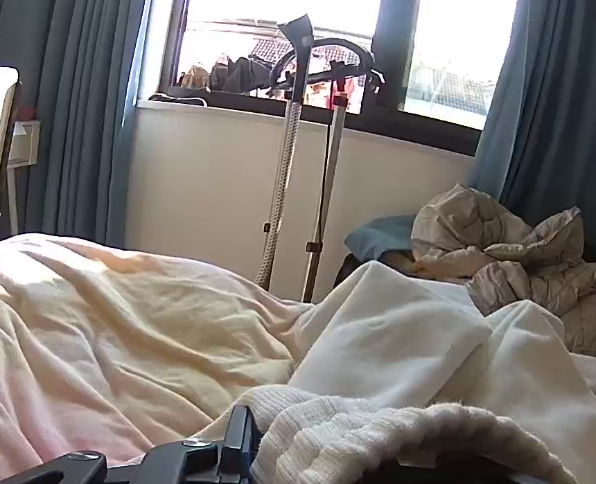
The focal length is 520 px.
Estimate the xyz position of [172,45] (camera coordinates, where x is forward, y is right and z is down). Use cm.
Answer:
(184.3, -46.5, -75.7)

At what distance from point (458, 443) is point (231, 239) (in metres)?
1.71

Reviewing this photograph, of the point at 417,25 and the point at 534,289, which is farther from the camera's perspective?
the point at 417,25

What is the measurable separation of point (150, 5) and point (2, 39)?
1.957 feet

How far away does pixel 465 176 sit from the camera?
169.7 cm

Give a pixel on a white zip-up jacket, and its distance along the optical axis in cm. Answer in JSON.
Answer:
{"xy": [421, 339], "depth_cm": 36.4}

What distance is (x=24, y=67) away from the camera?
1.65m

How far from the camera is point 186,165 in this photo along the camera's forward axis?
1.76m

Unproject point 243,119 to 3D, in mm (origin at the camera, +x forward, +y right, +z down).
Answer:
(1718, -179, -415)

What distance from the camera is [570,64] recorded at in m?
1.49

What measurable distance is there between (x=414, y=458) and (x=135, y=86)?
71.00 inches

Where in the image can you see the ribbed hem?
(345,450)

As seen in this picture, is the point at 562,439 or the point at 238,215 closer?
the point at 562,439

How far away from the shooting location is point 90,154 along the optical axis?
168.9cm

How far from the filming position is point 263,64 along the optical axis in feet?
6.38

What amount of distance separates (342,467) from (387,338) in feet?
0.96

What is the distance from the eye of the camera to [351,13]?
180.3 centimetres

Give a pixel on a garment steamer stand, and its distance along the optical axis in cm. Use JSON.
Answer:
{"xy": [334, 139], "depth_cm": 136.2}

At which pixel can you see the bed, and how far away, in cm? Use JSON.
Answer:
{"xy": [12, 332], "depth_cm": 39.2}

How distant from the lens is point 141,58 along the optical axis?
5.572 feet

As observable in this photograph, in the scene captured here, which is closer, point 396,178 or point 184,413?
point 184,413
